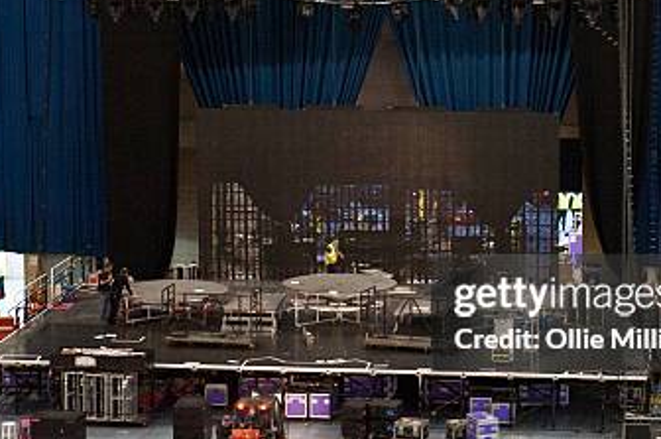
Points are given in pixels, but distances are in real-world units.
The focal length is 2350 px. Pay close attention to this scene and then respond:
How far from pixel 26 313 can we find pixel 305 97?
6.77 meters

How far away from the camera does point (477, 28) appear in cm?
3777

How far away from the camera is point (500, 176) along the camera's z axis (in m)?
35.3

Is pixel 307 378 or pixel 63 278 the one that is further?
pixel 63 278

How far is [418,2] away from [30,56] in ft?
21.3

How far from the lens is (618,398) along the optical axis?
30.2 metres

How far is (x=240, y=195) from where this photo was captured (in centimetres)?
3612

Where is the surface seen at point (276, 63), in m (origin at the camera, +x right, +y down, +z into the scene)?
(-0.89, -2.56, 38.68)

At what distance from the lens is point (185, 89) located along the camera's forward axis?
40.8m

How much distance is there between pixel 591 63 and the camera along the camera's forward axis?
36.5 meters

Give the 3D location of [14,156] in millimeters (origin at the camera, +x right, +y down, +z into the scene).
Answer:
(-5247, -1046, 39002)

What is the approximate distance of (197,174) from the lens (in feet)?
123

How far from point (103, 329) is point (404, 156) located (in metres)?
6.13

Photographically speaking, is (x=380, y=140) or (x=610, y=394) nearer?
(x=610, y=394)

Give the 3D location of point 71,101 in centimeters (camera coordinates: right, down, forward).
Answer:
(-429, -196, 3893)

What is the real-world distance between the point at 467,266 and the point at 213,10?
7.15 m

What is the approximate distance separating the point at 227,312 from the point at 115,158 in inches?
255

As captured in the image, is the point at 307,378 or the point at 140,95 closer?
the point at 307,378

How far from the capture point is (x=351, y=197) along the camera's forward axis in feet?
118

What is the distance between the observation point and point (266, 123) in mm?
36102

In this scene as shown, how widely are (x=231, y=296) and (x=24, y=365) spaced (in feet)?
12.6
